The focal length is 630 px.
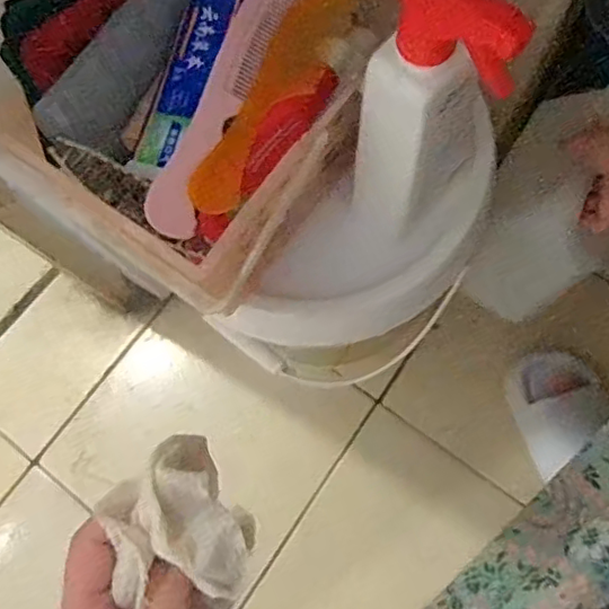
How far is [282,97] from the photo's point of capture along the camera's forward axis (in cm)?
40.0

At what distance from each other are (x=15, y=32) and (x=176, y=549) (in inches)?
10.96

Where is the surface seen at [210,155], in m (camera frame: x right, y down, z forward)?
(-0.059, -0.095, 0.393)

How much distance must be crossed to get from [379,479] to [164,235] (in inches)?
20.39

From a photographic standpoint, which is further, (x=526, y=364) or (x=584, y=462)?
(x=526, y=364)

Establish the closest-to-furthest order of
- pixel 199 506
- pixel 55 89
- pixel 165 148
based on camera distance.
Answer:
pixel 199 506
pixel 55 89
pixel 165 148

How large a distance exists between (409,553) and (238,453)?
23.4 centimetres

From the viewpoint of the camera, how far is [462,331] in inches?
31.04

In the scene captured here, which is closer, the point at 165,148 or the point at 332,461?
the point at 165,148

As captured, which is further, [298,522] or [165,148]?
[298,522]

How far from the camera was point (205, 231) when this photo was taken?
15.14 inches

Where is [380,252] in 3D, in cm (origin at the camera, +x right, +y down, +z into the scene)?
(5.9, -4.1, 48.1)

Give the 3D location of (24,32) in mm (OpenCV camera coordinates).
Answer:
(-156, -152, 342)

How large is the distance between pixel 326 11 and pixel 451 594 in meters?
0.38

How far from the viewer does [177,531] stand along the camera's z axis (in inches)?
11.58

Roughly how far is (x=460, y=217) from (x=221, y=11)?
22.7 centimetres

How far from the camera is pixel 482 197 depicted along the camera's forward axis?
478 mm

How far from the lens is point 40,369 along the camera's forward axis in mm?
860

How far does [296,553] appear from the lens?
78.6 centimetres

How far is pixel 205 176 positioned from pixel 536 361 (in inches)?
20.81

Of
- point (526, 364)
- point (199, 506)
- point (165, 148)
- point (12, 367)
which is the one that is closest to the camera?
point (199, 506)

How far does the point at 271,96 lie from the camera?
0.40 meters

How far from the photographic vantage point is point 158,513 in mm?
292
